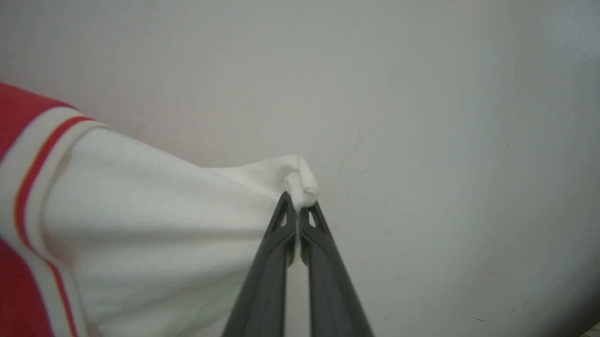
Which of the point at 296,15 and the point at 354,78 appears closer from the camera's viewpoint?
the point at 296,15

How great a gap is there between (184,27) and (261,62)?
76mm

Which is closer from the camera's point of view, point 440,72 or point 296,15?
point 296,15

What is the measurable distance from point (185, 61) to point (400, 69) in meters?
0.222

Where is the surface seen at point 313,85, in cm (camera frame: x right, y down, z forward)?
(1.6, -8.5, 24.4)

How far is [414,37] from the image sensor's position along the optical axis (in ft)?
0.807

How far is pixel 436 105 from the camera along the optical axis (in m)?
0.269

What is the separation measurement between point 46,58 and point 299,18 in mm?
242

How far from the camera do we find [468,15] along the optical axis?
251 millimetres

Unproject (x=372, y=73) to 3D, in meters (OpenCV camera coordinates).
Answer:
(0.081, -0.101, 0.250)

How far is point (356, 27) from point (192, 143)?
8.09 inches

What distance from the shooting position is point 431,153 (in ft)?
0.937

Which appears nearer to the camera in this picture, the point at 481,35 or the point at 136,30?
the point at 136,30

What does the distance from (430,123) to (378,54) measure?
0.340 feet

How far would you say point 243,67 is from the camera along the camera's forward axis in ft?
0.749

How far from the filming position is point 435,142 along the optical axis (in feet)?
0.925

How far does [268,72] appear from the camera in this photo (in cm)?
23.3

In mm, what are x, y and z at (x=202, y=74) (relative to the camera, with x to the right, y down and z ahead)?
(-93, -90, 224)

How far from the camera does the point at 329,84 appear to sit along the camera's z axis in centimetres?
24.6

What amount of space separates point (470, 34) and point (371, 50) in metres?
0.122

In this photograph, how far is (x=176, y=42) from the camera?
0.214 m
